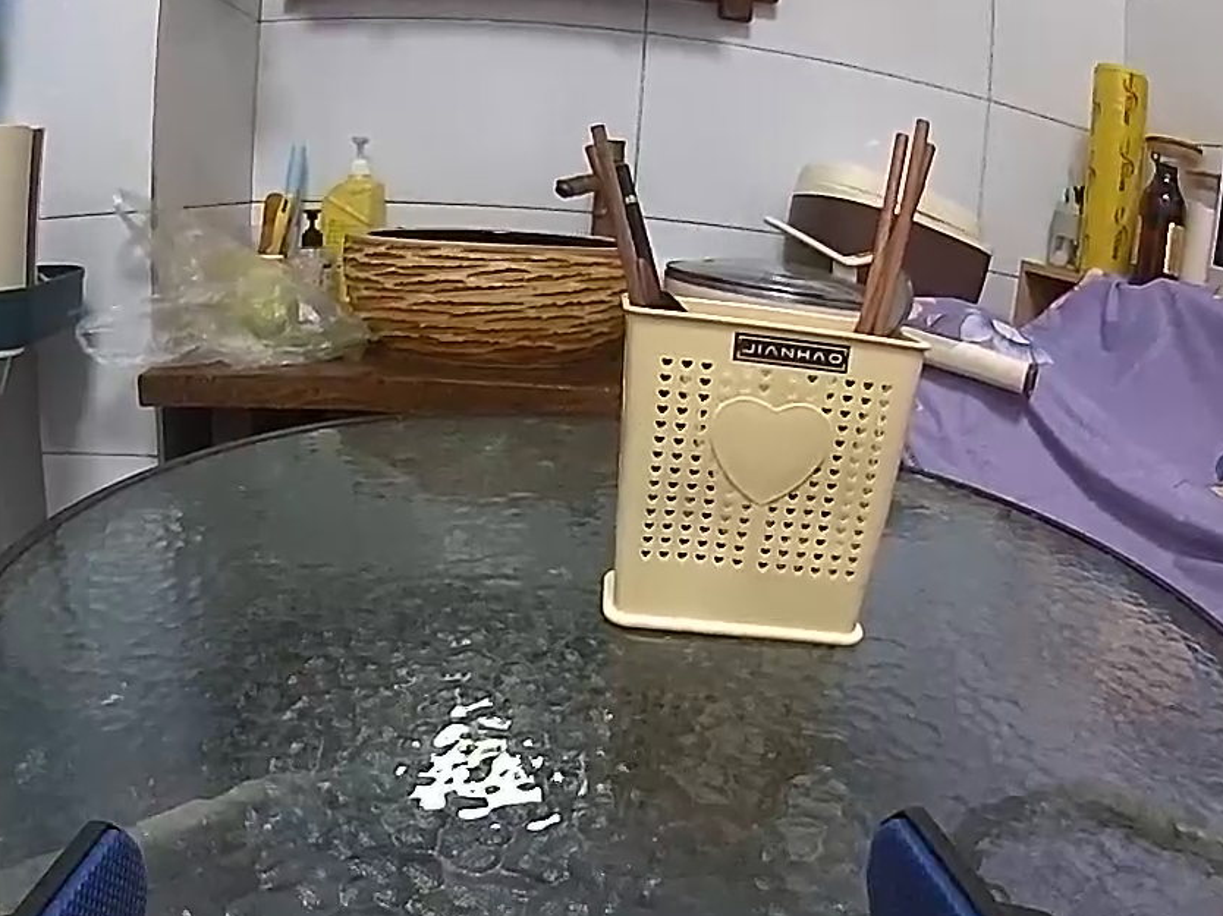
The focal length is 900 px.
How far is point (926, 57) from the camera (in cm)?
118.8
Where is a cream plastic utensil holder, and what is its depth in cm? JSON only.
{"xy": [760, 440], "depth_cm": 39.5}
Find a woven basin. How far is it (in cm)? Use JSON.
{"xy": [434, 293], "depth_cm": 95.4}
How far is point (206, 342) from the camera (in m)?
0.962
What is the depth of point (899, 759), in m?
0.344
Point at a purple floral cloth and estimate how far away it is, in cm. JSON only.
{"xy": [1184, 466], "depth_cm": 78.9}
